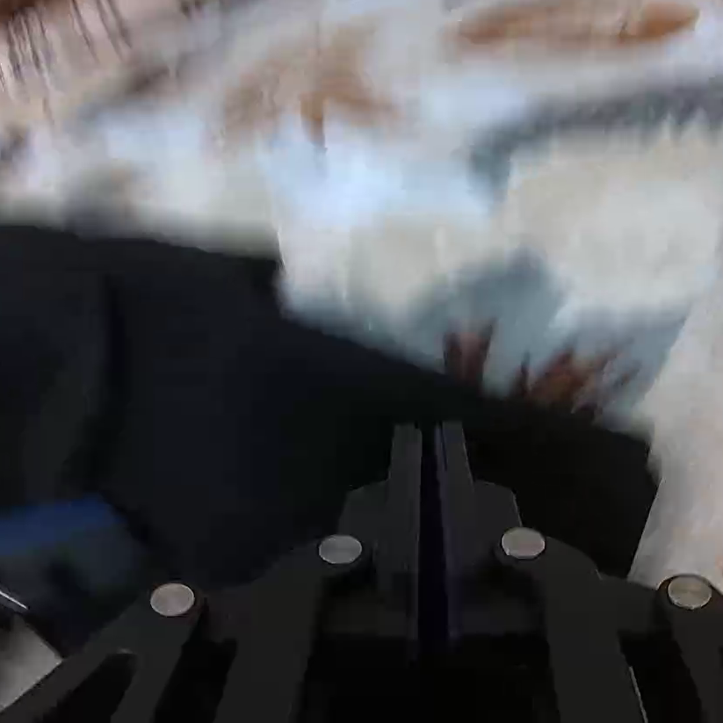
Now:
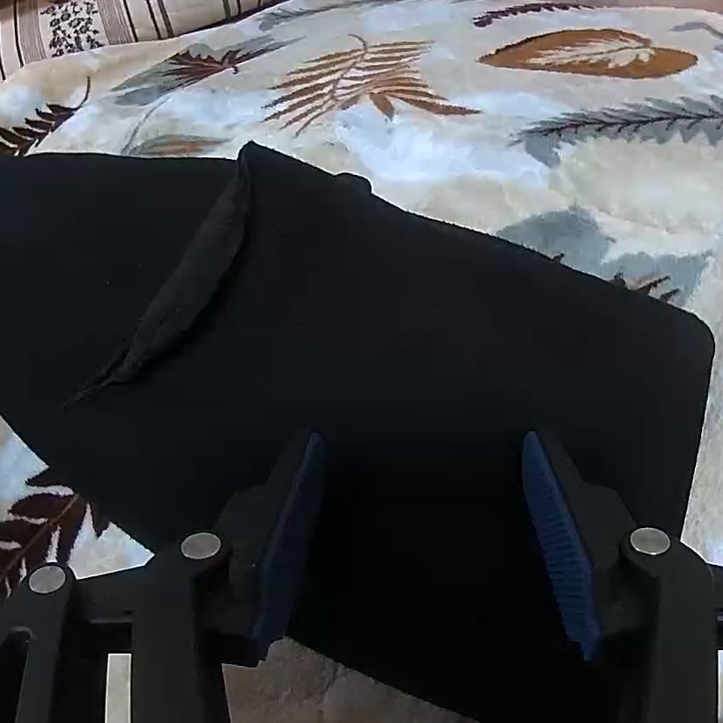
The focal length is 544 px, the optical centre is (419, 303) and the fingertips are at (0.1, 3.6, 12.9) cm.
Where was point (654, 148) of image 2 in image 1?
[634, 151]
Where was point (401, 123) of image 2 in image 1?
[332, 142]
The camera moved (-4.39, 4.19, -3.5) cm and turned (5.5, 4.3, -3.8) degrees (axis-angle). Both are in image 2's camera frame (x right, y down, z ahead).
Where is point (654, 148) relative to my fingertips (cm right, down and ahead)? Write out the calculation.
Same point in image 1: (634, 151)
Lens distortion: too large to triangulate
Depth ~ 25.5 cm
Right of the camera ~ 12.1 cm
Down from the camera ~ -8.1 cm
Offset = (right, down, depth) - fingertips = (12.1, -8.1, 25.5) - (0.1, 3.6, 12.9) = (12.0, -11.7, 12.6) cm
If I closed now, would that point be between the fingertips? no
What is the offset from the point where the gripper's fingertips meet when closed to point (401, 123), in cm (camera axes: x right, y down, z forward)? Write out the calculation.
Same point in image 1: (332, 142)
Lens distortion: small
Without the rotation = (332, 142) rotated by (-5.5, -4.3, 3.8) degrees = (301, 189)
Parallax in x = 301 - 401 = -100 px
Pixels from centre = 301 - 419 = -118 px
Depth = (focal length * move right - pixels from centre * move ahead) / parallax = (544 * (-4.39) - (-118) * (-3.5)) / (-100) = (-2388.16 - 413) / (-100) = -2801.16 / (-100) = 28.0 cm
Right of the camera ~ -1.0 cm
Down from the camera ~ -9.7 cm
Offset = (right, down, depth) - fingertips = (-1.0, -9.7, 28.0) - (0.1, 3.6, 12.9) = (-1.1, -13.3, 15.1) cm
If I closed now, would that point be between the fingertips? no
